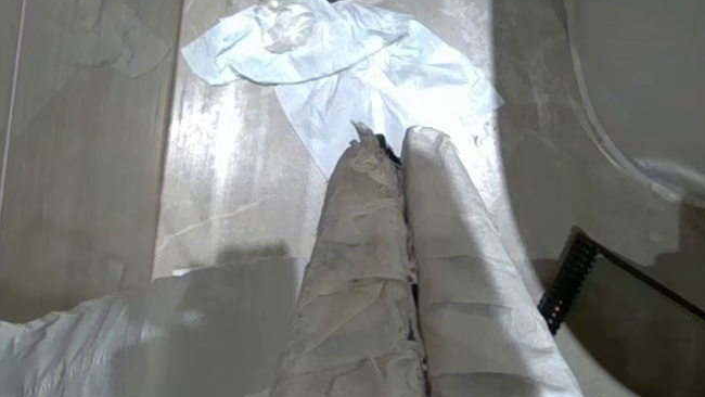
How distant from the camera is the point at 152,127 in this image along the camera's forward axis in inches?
22.36

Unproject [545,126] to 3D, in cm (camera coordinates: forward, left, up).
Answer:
(62.5, -16.9, 6.4)

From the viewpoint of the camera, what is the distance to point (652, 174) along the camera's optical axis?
61.7cm

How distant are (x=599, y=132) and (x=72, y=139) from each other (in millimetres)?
440

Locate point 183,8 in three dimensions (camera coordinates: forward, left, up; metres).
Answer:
(0.606, 0.147, 0.166)

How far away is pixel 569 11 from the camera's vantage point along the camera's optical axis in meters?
0.624

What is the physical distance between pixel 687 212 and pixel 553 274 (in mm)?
130

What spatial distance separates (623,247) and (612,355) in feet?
0.308

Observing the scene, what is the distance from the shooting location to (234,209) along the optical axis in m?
0.611

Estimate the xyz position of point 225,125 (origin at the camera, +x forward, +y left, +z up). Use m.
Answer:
(0.609, 0.111, 0.064)

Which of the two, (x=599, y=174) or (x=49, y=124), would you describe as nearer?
(x=49, y=124)

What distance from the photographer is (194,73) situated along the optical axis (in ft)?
1.988

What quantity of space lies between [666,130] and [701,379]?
227mm

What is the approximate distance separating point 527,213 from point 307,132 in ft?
0.673

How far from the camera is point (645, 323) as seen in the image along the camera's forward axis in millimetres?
618

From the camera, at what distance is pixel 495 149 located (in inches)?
24.53

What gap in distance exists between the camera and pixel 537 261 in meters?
0.621

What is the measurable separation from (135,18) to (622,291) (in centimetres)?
45.9

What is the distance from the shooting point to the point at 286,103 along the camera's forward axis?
1.990ft

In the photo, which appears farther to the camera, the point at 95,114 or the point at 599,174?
the point at 599,174
